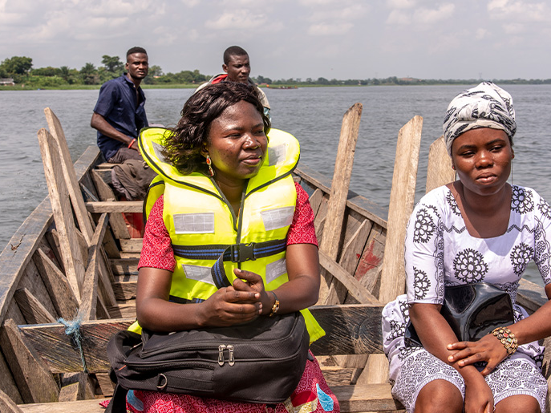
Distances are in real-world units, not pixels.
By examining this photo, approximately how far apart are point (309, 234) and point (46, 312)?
189 cm

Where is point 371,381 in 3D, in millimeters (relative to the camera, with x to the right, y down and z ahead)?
(535, 977, 3028)

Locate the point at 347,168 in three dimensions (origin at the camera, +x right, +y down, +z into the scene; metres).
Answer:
(0.58, -0.30, 4.32)

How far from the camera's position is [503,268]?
2097 millimetres

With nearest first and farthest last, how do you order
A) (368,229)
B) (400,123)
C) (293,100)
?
(368,229)
(400,123)
(293,100)

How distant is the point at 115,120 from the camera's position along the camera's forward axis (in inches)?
246

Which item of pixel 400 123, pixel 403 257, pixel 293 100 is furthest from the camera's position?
pixel 293 100

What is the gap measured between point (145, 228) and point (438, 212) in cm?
112

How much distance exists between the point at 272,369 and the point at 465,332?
0.82m

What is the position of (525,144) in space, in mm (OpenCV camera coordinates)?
(8741, -2167, 19131)

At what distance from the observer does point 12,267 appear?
10.1 feet

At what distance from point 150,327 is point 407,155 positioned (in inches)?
83.0

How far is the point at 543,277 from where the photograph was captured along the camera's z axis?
216 cm

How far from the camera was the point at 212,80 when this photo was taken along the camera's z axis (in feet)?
15.0

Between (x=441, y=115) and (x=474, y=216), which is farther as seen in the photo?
(x=441, y=115)

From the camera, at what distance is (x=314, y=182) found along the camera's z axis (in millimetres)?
5929

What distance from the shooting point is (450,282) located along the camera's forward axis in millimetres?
2168

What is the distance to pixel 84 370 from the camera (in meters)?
2.48

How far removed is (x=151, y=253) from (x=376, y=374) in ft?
5.47

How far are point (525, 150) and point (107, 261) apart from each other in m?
16.3

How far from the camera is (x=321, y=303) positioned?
173 inches

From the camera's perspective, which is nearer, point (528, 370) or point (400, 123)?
point (528, 370)

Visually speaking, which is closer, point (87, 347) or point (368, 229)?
point (87, 347)
